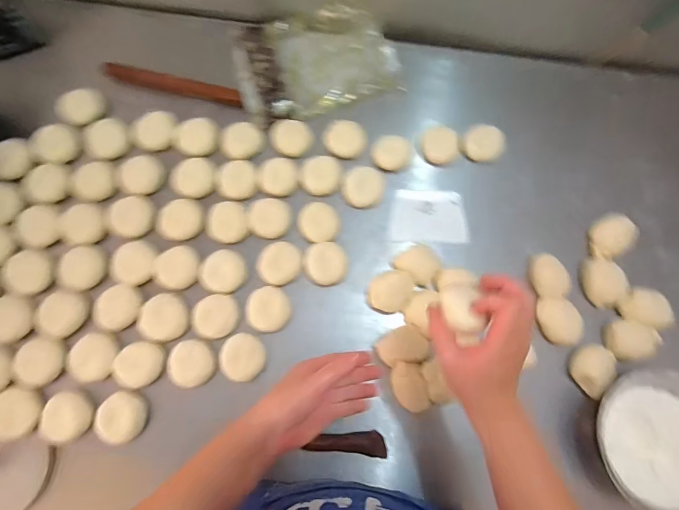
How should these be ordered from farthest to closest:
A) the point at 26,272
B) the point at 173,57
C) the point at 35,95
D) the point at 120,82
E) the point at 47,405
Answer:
1. the point at 173,57
2. the point at 35,95
3. the point at 120,82
4. the point at 26,272
5. the point at 47,405

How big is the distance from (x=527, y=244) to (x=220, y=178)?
556mm

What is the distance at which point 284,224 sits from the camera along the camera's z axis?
627mm

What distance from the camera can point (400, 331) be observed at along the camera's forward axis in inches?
22.04

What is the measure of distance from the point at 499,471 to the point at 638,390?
1.085 feet

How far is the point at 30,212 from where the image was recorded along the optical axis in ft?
2.068

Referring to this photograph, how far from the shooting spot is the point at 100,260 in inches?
23.92

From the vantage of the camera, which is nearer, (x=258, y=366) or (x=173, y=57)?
(x=258, y=366)

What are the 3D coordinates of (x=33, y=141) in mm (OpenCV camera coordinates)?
(-524, -194, 648)

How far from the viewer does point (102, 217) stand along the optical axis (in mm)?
620

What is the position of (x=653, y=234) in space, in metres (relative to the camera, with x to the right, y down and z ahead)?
(0.540, -0.035, 0.653)

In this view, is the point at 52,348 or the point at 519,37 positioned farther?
the point at 519,37

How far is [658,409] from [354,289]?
1.519ft

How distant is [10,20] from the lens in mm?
700

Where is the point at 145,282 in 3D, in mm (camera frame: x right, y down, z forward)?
(-312, 44, 609)

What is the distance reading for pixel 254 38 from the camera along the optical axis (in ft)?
2.249

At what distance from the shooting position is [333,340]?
596 millimetres

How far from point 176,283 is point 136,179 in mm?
199

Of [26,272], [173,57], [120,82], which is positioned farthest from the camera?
[173,57]

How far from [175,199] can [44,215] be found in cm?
21.7

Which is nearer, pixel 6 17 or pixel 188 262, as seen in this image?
pixel 188 262

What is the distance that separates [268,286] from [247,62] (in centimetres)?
40.9

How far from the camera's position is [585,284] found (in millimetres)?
614
